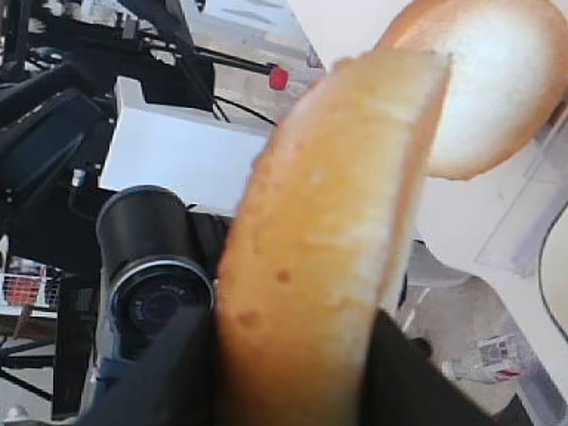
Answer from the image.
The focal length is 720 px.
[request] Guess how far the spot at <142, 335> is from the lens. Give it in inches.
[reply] 17.0 inches
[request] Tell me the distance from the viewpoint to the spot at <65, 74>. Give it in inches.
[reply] 15.2 inches
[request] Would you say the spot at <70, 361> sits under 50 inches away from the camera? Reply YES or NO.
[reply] NO
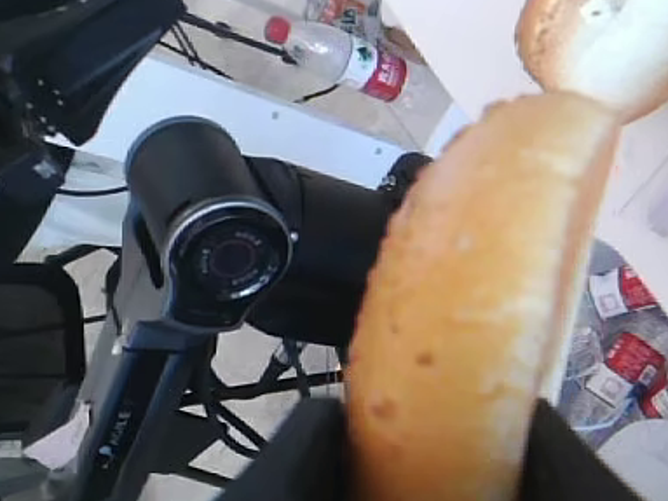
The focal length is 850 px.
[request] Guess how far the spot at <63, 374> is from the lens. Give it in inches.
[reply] 84.4 inches
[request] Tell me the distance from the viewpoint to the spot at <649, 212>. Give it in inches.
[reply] 15.2 inches
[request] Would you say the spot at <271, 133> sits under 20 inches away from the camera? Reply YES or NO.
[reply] NO
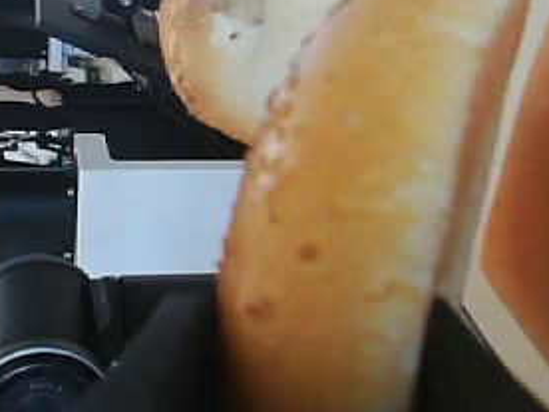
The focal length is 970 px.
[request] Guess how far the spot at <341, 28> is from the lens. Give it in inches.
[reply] 4.3 inches
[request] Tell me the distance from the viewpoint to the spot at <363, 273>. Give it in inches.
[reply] 3.8 inches
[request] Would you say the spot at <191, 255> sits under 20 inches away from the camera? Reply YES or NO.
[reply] NO
